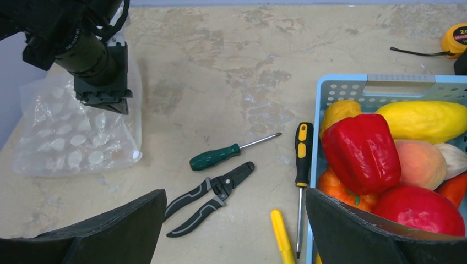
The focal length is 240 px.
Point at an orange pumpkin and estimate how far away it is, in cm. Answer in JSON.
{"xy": [331, 186], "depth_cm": 30.4}
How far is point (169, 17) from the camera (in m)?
0.583
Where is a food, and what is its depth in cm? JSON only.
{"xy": [421, 157], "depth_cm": 27.5}
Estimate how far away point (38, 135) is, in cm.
52.2
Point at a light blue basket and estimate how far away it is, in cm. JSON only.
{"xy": [359, 87], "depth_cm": 33.5}
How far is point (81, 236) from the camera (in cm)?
6.7
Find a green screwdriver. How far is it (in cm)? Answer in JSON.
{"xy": [210, 158], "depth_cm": 39.0}
